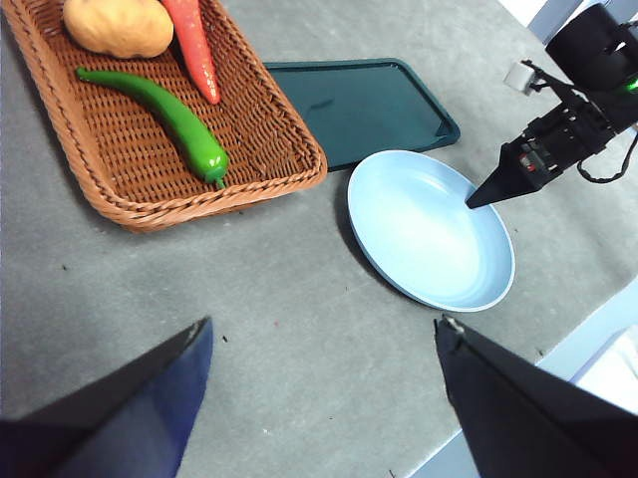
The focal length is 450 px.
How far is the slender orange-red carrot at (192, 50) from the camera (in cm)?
43.4
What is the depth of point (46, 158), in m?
0.36
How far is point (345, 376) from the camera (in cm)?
36.1
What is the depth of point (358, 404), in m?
0.35
